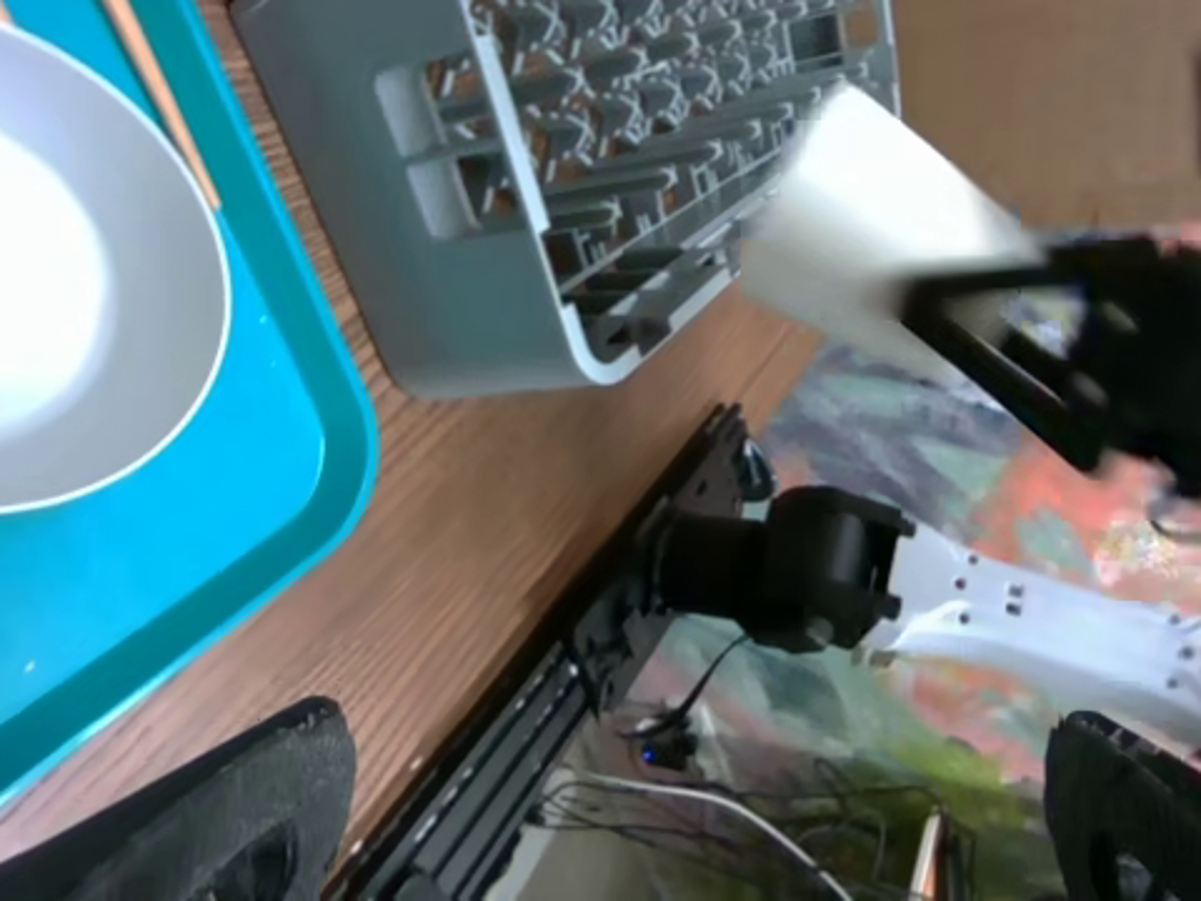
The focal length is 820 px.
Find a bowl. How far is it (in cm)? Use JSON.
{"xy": [63, 261], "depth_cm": 24.4}
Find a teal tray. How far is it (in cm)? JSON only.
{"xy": [68, 599], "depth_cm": 25.3}
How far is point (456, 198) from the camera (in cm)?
30.2
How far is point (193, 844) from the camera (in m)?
0.066
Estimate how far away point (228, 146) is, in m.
0.283
